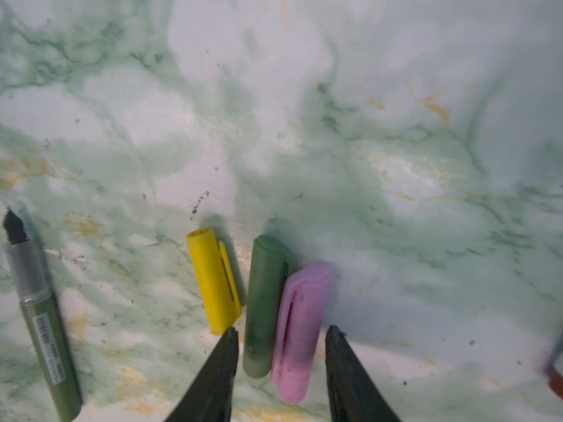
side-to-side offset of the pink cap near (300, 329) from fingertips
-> right by 0.9cm
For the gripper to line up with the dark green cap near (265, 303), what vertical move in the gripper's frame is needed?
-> up by 1.3cm
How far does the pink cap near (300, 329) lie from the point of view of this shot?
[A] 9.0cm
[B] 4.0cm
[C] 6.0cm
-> A
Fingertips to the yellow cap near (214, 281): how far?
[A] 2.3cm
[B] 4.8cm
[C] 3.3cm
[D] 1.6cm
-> C
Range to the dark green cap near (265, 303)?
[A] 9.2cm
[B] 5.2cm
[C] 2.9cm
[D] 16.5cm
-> A
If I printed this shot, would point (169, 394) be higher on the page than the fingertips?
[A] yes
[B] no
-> B
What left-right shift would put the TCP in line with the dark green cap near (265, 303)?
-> left by 0.5cm
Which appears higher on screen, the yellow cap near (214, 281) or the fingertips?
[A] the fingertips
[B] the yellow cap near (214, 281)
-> B
